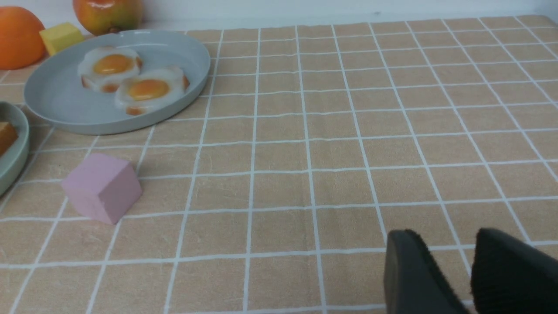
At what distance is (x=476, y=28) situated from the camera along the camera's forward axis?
0.508m

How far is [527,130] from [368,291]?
22.6cm

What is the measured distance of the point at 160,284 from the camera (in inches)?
10.08

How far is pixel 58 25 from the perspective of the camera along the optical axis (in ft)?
1.532

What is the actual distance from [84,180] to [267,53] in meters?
0.278

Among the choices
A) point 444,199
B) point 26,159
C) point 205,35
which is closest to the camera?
point 444,199

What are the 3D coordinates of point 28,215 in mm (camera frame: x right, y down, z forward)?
(-196, 39, 300)

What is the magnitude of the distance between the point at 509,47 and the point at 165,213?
16.89 inches

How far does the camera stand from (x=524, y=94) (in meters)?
0.397

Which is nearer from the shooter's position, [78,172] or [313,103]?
[78,172]

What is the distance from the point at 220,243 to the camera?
27.8 cm

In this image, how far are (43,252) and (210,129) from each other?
0.545 ft

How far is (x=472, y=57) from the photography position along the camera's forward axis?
455 millimetres

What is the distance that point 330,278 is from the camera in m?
0.255

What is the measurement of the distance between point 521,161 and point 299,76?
232mm

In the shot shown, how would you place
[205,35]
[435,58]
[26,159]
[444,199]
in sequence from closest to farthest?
1. [444,199]
2. [26,159]
3. [435,58]
4. [205,35]

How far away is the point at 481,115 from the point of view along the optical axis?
374mm

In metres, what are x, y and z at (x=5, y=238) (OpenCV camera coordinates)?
(-0.203, 0.054, 0.285)

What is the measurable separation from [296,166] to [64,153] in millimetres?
205

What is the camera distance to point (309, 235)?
0.921 feet

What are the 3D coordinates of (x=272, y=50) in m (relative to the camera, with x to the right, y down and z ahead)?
(-0.018, -0.140, 0.486)

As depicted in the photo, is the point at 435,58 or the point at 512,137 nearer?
the point at 512,137

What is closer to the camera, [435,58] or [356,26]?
[435,58]
